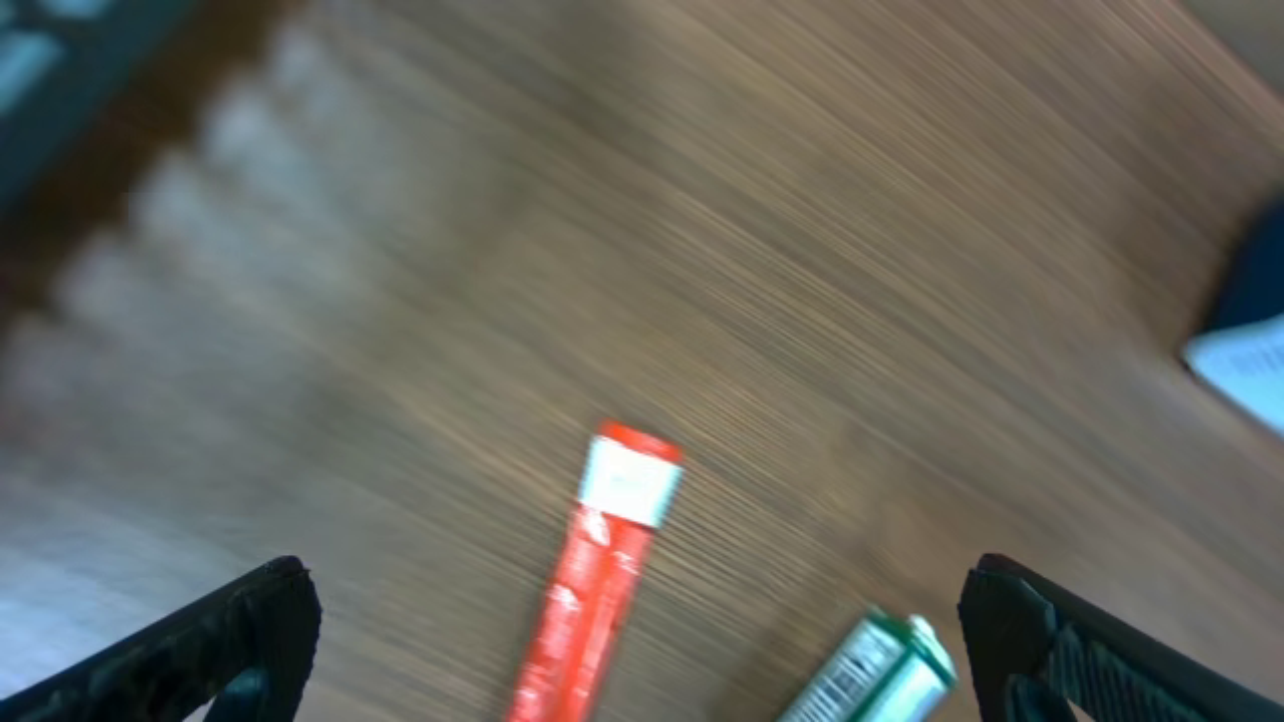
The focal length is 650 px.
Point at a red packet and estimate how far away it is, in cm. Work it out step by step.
Location: (630, 470)
Opposite edges: (556, 569), (631, 593)
Size in the image = √((631 - 556)² + (593 - 569)²) = 79 px
True size ≈ 2.9 cm
Distance from the camera = focal length · true size / size in the image = 650 · 2.9 / 79 = 23.9 cm
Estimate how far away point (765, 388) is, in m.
0.270
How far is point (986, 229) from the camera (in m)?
0.298
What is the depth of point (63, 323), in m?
0.216
